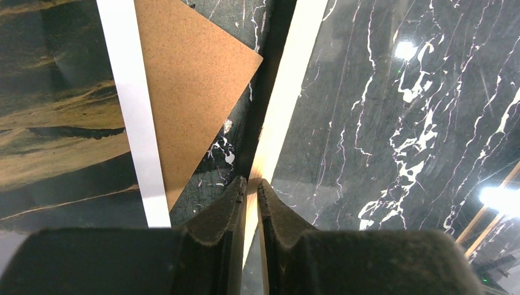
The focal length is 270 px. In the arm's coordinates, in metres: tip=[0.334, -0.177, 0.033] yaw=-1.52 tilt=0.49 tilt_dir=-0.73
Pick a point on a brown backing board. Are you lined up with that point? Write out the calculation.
Brown backing board: pixel (201, 66)
Spot straight below the gripper: (243, 167)
Gap right in the image ≈ -0.020 m
Gap up in the image ≈ 0.062 m
Image right, in the arm's axes = (cos(yaw), sin(yaw)) = (cos(-1.52), sin(-1.52)) = (0.051, -0.999)
Image up, in the arm's axes = (-sin(yaw), cos(yaw)) = (0.999, 0.051)
Move = gap right * image right + gap up * image up = -0.020 * (0.051, -0.999) + 0.062 * (0.999, 0.051) = (0.061, 0.023) m
Target = tip + move = (0.334, -0.177) + (0.061, 0.023) = (0.395, -0.154) m
Length of the move = sqrt(0.061^2 + 0.023^2) = 0.065 m
Lined up (within 0.02 m)? 0.065 >= 0.02, so no
